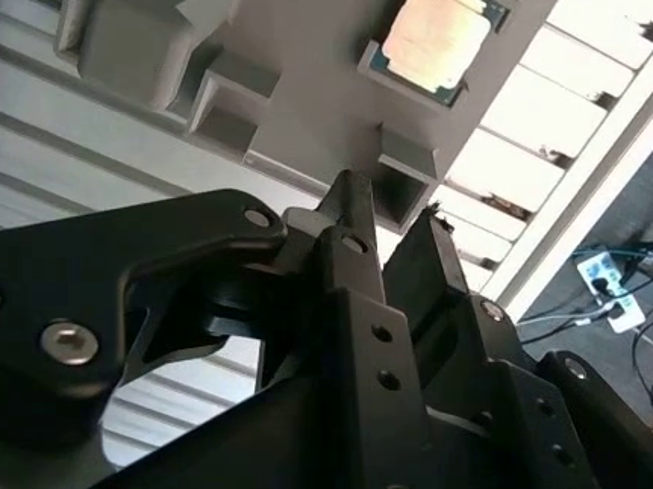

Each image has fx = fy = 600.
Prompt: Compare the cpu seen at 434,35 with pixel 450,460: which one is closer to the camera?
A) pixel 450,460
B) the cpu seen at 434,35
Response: A

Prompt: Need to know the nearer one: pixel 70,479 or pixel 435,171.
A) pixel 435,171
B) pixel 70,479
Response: B

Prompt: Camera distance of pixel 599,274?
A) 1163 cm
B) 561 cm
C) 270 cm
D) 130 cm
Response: D

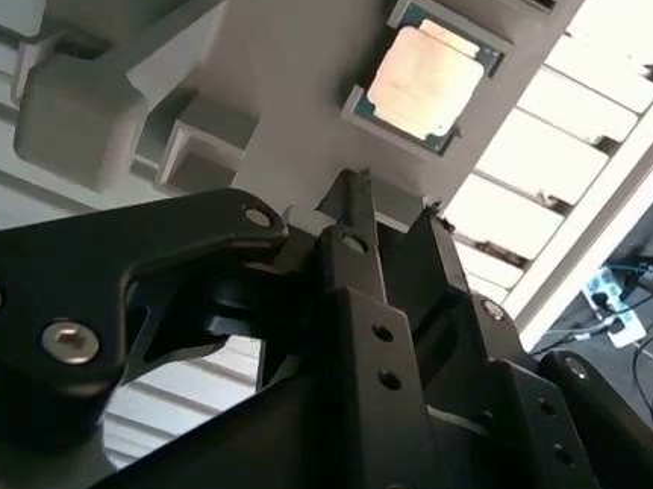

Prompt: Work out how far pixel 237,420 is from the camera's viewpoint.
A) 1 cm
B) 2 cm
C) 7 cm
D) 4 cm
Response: C

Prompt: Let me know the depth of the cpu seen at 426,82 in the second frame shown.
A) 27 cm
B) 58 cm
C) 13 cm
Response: A

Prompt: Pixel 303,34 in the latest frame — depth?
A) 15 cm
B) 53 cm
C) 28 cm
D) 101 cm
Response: C

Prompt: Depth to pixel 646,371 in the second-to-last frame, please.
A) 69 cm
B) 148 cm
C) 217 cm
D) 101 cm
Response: B

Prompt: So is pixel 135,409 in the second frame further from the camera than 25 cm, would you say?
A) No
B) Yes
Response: B

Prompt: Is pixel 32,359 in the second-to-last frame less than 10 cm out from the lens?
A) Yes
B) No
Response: A

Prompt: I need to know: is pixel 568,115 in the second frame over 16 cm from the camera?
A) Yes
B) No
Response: A

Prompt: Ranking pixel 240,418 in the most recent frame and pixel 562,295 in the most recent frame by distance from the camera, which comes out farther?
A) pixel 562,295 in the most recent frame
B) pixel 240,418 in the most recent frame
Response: A

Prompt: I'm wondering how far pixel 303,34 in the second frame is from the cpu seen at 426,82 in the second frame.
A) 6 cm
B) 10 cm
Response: A

